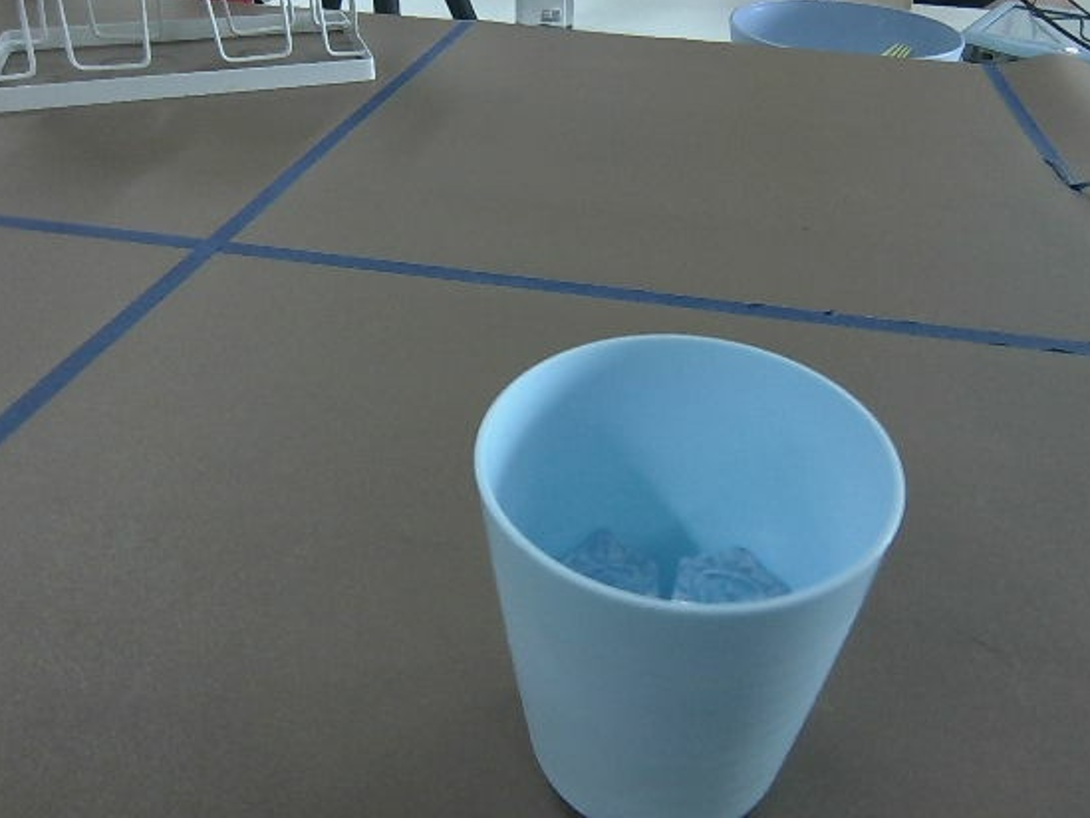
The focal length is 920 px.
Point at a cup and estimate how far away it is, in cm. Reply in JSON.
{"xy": [685, 445], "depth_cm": 20.7}
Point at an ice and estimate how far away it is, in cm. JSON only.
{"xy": [731, 574], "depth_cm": 20.7}
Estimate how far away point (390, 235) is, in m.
0.421
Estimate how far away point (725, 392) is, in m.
0.200
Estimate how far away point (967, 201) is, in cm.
47.7
